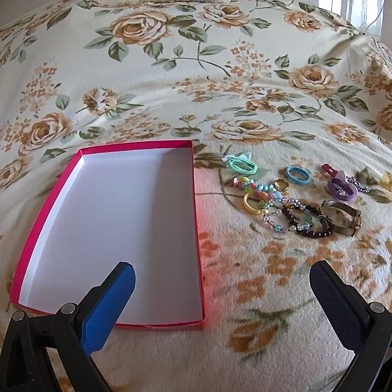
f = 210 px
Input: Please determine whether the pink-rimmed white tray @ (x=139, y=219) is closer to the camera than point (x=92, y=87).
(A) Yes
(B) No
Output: A
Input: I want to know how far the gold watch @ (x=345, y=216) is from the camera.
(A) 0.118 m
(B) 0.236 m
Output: B
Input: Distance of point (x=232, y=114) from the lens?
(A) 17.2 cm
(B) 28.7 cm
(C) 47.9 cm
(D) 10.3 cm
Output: C
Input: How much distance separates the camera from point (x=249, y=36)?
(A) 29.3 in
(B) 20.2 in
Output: B
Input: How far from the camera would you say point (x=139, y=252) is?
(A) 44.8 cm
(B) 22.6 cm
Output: B
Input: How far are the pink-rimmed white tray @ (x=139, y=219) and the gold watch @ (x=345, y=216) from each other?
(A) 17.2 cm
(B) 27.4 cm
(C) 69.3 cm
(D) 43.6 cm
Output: B
